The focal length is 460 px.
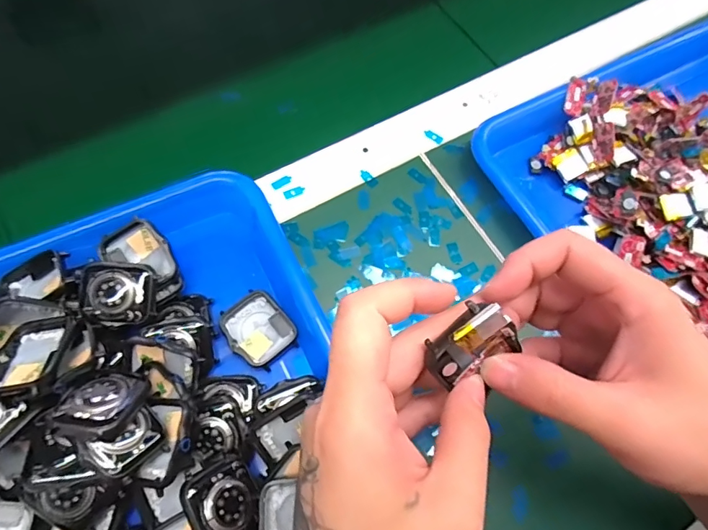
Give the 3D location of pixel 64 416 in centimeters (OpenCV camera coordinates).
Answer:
(-14.0, 7.3, 22.4)

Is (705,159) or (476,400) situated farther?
(705,159)

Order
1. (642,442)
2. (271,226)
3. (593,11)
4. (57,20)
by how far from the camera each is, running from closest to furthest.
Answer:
(642,442), (271,226), (57,20), (593,11)

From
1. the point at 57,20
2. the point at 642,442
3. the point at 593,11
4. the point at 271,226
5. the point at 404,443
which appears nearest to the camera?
the point at 404,443

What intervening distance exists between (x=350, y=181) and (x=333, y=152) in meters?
0.029

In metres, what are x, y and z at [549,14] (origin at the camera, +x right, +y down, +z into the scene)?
(0.499, -0.639, 1.179)

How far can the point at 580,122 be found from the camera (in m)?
0.355

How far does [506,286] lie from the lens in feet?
0.667

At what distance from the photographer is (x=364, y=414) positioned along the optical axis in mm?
151

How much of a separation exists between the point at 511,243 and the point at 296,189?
16.4cm

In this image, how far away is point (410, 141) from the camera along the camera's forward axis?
0.370 meters

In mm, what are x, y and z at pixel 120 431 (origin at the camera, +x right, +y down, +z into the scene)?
(-116, 83, 231)

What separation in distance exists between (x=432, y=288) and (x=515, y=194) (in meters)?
0.181

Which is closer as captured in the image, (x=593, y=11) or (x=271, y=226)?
(x=271, y=226)

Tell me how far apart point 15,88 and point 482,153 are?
0.953m

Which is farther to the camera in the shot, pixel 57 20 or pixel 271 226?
pixel 57 20

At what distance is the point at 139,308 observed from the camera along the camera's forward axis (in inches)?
10.77

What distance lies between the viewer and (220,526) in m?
0.230

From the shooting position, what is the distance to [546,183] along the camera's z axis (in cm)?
35.7

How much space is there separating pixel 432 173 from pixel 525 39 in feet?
3.691

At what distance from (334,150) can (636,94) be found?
0.255 metres

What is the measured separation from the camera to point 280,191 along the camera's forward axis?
1.135ft

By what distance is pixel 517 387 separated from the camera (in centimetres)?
19.6
